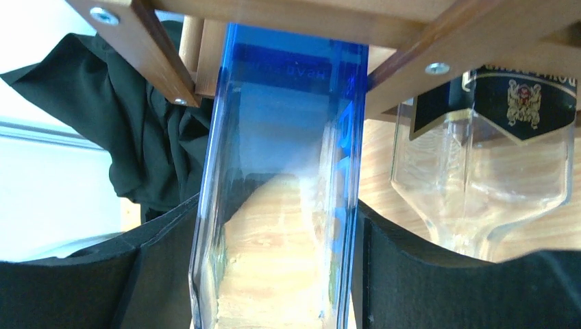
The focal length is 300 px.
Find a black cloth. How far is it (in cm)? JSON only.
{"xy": [83, 85], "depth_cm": 34.9}
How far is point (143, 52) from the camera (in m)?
0.093
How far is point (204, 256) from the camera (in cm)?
9.9
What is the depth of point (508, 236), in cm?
20.1
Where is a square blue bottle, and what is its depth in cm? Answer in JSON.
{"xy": [273, 250], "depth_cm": 10.0}
